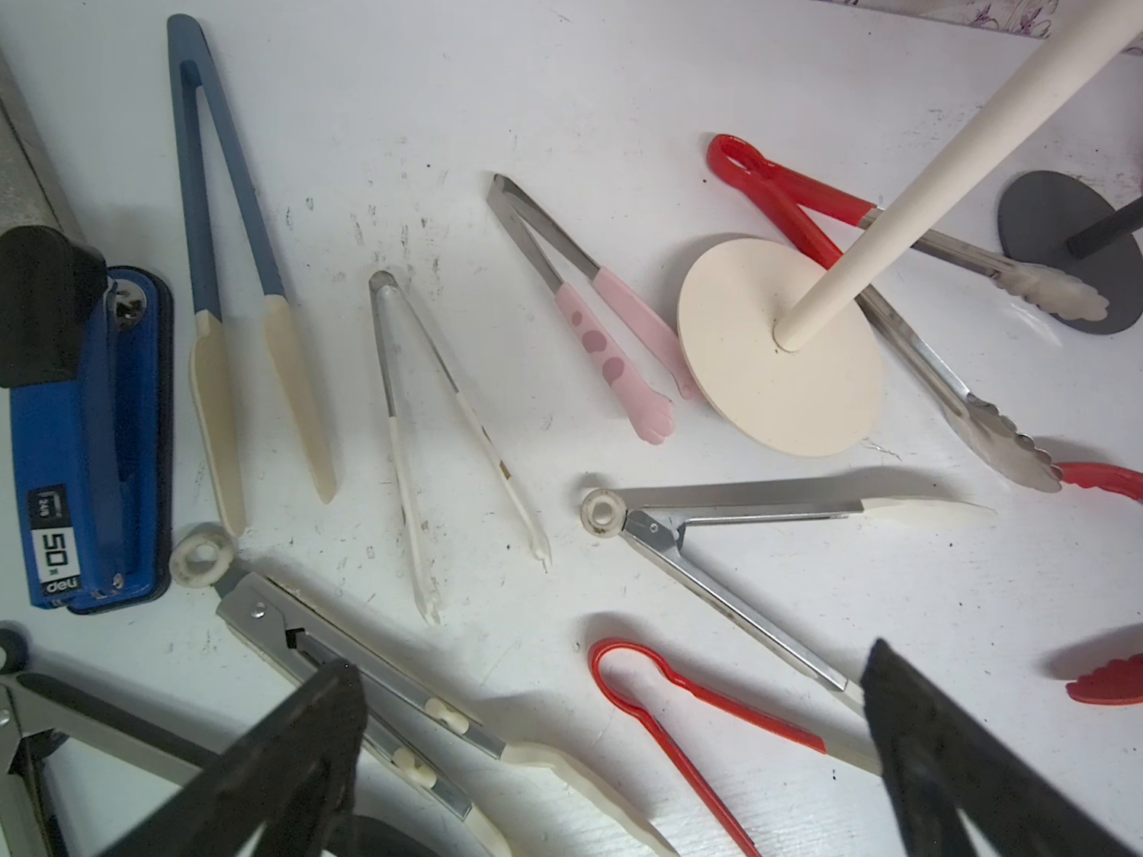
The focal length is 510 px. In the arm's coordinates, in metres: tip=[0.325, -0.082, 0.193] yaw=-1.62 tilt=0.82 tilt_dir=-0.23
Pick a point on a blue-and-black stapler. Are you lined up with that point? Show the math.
Blue-and-black stapler: pixel (78, 315)
Spot straight below the gripper: (551, 620)
Error right in the picture ~ -0.206 m
Error up in the picture ~ 0.116 m
Picture right, in the arm's axes = (cos(yaw), sin(yaw)) = (cos(-1.62), sin(-1.62)) = (-0.049, -0.999)
Picture up, in the arm's axes = (-sin(yaw), cos(yaw)) = (0.999, -0.049)
Move = error right * picture right + error up * picture up = -0.206 * (-0.049, -0.999) + 0.116 * (0.999, -0.049) = (0.126, 0.200) m
Goal = tip + move = (0.325, -0.082) + (0.126, 0.200) = (0.451, 0.118) m
Distance to move = sqrt(0.126**2 + 0.200**2) = 0.236 m
Lined up (within 0.02 m)? 0.236 >= 0.02, so no
